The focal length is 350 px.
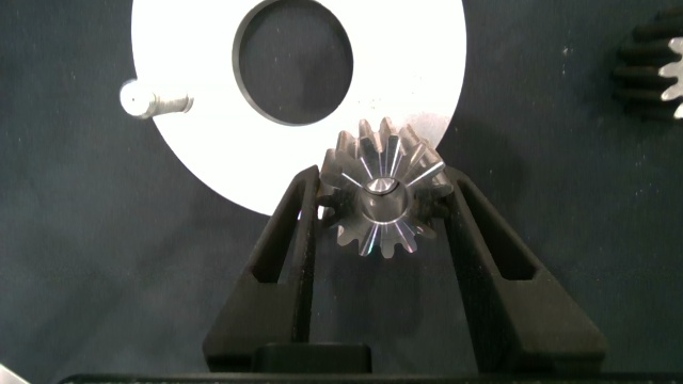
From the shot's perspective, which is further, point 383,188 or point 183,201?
point 183,201

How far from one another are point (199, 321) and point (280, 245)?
0.468ft

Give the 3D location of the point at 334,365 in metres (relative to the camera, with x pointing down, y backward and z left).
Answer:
(0.029, -0.058, 0.002)

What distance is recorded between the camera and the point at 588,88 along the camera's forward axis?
0.450 ft

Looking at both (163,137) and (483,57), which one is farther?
(163,137)

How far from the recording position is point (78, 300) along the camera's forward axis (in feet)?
0.674

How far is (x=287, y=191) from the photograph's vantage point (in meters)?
0.104

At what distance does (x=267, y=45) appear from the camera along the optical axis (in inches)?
5.73

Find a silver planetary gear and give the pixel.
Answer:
(381, 197)

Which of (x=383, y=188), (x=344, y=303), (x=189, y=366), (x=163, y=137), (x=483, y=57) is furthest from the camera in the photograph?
(x=189, y=366)

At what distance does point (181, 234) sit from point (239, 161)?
0.056 m

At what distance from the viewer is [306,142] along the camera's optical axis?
154 millimetres

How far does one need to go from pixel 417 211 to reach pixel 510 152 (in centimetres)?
6.6

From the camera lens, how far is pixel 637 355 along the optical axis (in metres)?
0.173

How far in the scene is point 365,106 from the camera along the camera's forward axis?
144mm

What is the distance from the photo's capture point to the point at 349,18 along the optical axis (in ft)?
0.436

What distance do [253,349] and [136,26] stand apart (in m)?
0.147

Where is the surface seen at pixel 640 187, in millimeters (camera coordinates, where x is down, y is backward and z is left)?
(-2, -147, -126)
